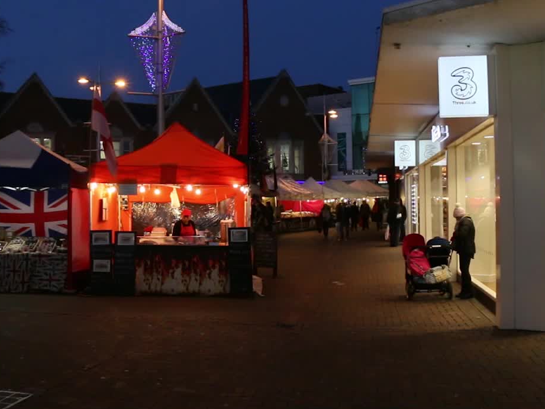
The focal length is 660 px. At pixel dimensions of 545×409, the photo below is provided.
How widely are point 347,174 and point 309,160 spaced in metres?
5.17

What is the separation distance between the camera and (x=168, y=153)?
1308 centimetres

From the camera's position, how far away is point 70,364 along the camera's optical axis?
7139 mm

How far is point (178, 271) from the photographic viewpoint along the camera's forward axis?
488 inches

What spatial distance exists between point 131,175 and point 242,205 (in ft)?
11.3

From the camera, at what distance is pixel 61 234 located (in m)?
12.9

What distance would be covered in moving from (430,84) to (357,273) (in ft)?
19.2

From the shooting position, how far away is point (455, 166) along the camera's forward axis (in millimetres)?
13700

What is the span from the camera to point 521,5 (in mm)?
7498

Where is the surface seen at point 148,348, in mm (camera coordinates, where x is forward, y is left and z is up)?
(7933, 1502, -1753)

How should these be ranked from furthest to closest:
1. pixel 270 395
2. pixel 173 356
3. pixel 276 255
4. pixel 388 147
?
1. pixel 388 147
2. pixel 276 255
3. pixel 173 356
4. pixel 270 395

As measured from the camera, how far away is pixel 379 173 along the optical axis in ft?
112

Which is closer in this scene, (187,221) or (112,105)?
(187,221)

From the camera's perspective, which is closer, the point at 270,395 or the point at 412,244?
the point at 270,395

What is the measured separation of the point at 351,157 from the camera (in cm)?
5802

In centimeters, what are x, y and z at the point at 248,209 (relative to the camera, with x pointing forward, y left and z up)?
(1444, 54, -12)

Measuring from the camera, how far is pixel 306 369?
705cm

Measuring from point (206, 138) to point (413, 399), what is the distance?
4400 centimetres

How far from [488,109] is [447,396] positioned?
175 inches

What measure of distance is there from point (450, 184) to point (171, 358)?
8.67m

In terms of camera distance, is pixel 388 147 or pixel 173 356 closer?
pixel 173 356

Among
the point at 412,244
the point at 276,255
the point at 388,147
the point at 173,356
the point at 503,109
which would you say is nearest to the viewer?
the point at 173,356

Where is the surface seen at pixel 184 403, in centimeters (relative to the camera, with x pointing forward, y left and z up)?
(582, 78, -177)
